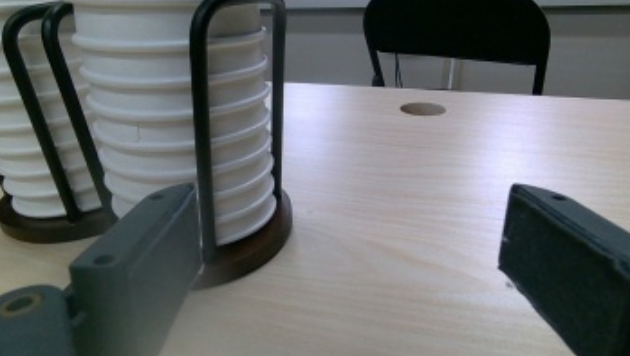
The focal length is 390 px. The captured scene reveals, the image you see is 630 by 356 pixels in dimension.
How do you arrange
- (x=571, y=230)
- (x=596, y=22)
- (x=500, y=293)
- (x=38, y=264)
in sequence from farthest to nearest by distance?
(x=596, y=22)
(x=38, y=264)
(x=500, y=293)
(x=571, y=230)

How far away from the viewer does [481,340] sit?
0.161 metres

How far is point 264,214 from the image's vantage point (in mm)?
210

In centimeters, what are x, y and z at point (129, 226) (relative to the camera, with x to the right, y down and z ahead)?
(-3.6, 0.9, 7.6)

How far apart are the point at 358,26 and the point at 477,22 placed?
73.8cm

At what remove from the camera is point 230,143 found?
0.585 feet

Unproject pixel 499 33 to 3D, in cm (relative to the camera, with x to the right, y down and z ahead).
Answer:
(39.6, -31.1, 84.1)

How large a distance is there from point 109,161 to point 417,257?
162 millimetres

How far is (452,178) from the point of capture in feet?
0.945

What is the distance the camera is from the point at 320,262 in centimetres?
20.9

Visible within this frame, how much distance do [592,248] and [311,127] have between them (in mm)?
335

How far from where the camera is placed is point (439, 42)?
0.940m

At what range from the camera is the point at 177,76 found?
6.24 inches

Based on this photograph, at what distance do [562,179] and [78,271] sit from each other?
30.7 centimetres

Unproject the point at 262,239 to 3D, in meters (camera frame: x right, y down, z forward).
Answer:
(-0.028, 0.032, 0.208)

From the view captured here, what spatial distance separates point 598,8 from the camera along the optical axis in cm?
123.9

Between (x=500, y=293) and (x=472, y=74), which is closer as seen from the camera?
(x=500, y=293)

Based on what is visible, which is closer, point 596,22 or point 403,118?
point 403,118

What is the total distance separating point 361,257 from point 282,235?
0.045 metres

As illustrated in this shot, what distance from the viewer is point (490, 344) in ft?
0.522

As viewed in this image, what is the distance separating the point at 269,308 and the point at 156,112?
0.100m

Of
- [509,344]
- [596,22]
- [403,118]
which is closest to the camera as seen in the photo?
[509,344]
